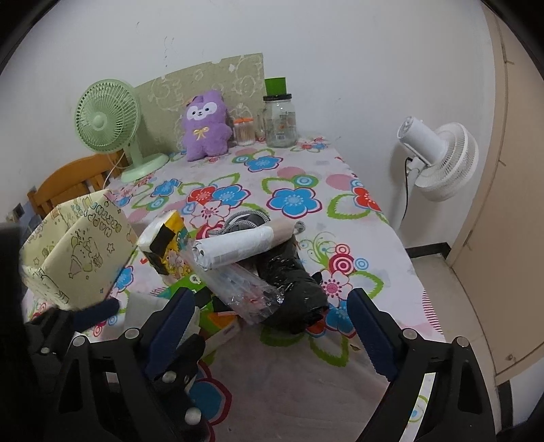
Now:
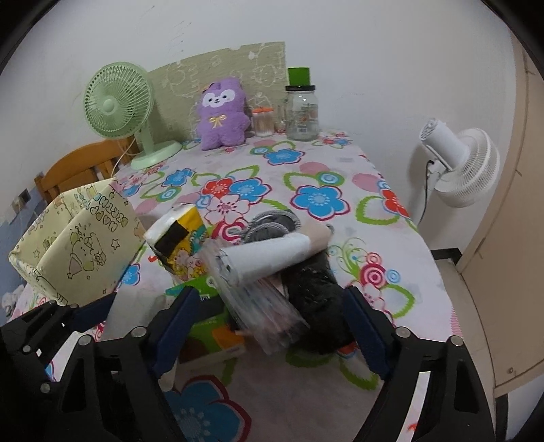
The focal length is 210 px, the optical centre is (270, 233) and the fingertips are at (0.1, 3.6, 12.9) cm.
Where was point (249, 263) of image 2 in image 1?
[220, 249]
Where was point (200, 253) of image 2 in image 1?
[185, 252]
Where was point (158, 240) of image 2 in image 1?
[151, 243]
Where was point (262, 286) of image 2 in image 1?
[238, 272]
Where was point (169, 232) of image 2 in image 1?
[159, 235]
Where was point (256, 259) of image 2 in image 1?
[226, 246]
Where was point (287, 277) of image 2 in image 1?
[259, 267]
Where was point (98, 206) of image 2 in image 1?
[95, 214]
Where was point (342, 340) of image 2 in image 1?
[308, 319]
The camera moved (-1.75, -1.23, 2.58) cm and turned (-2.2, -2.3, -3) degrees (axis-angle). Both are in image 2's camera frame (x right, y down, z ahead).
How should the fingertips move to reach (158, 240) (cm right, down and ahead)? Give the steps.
Match in image 1: (151, 243)
Lens distortion: too large to triangulate
Depth by eye ~ 14.5 cm
Right of the camera ~ -8.6 cm
Down from the camera ~ 0.6 cm
From the fingertips = (right, down, depth) - fingertips = (-8.6, 0.6, 14.5) - (0.1, 3.6, 12.9) = (-8.7, -3.0, 1.6) cm
Would closing now pinch that exact spot? no
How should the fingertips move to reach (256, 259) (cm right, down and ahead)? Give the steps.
Match in image 1: (226, 246)
Lens distortion: small
Corrected for the turn = (226, 246) rotated by (2.2, 2.3, 3) degrees = (234, 236)
Shift in y = 236 - 259 = -23 px
Pixels from centre = 236 - 233 = 3 px
Depth = (focal length * move down - pixels from centre * move ahead) / shift = (210 * (-1.23) - 3 * 2.58) / (-23) = (-258.3 - 7.74) / (-23) = -266.04 / (-23) = 11.6 cm
Right of the camera = (x - centre x) * depth / focal length = (256 - 270) * 11.6 / 210 = -0.8 cm
Down from the camera = (y - centre y) * depth / focal length = (259 - 233) * 11.6 / 210 = 1.4 cm
From the fingertips = (right, down, depth) - fingertips = (-0.8, 1.4, 11.6) - (0.1, 3.6, 12.9) = (-0.9, -2.2, -1.3) cm
Would closing now pinch that exact spot? no
